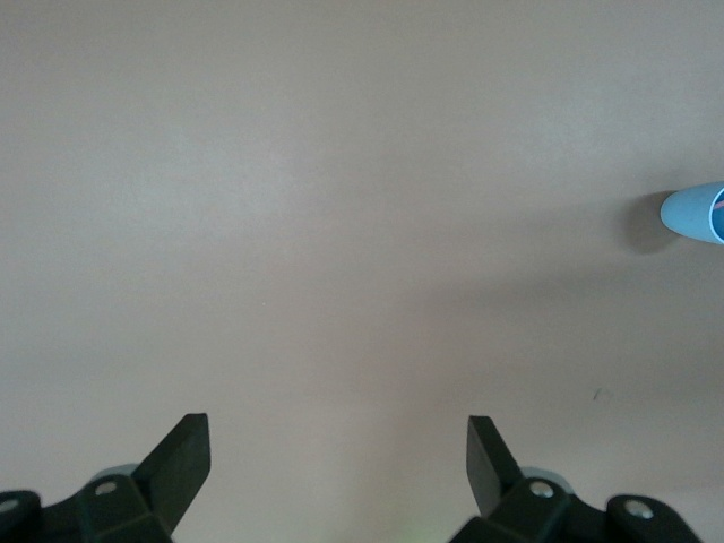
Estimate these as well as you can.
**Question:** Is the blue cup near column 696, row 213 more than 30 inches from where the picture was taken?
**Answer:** no

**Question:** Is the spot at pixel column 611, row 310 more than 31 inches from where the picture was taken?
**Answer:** no

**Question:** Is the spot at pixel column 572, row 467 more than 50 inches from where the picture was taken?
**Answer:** no

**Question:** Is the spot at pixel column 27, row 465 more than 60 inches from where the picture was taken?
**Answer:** no

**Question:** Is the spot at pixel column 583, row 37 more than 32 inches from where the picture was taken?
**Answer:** no

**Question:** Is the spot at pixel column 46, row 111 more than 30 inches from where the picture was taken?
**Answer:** no

